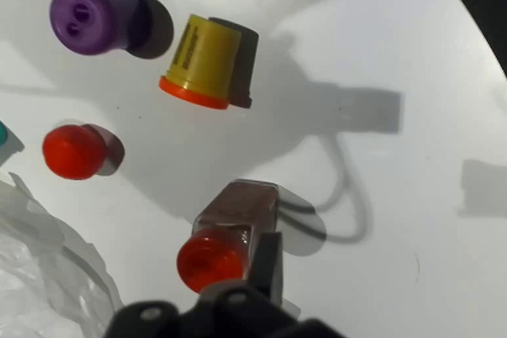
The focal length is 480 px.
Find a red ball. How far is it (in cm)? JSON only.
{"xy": [73, 143], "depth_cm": 36.7}
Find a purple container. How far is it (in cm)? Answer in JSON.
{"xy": [99, 15], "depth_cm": 31.0}
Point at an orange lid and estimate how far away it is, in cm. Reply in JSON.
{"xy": [196, 97], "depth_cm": 33.5}
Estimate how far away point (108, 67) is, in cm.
38.6
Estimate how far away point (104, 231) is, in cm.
44.2
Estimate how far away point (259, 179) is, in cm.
40.2
